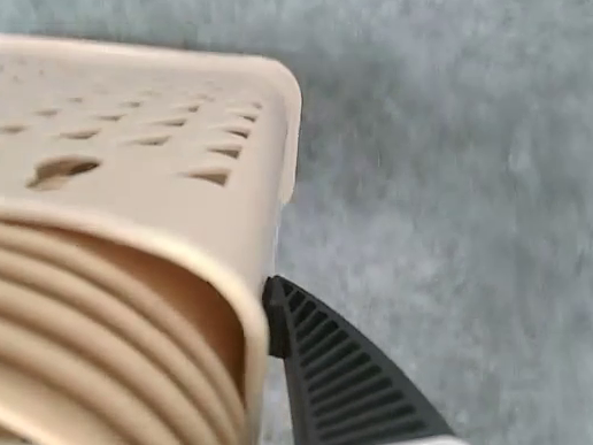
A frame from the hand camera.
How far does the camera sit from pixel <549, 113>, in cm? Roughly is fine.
It's about 27cm away.
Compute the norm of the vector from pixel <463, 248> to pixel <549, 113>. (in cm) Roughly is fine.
8cm or so.
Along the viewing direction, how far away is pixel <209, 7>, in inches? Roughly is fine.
I'd estimate 10in.
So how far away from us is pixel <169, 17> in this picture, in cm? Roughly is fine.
Close to 24cm.
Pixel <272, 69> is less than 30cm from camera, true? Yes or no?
Yes.
